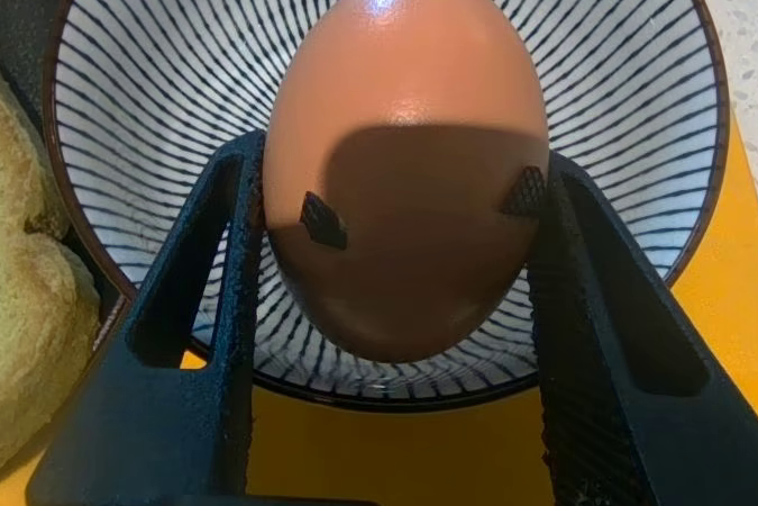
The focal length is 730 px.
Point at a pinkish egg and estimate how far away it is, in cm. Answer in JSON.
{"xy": [405, 132], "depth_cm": 9.4}
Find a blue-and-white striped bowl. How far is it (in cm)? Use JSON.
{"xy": [165, 19], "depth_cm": 14.9}
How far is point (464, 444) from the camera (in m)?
0.162
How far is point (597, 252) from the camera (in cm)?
10.0
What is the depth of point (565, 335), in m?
0.097
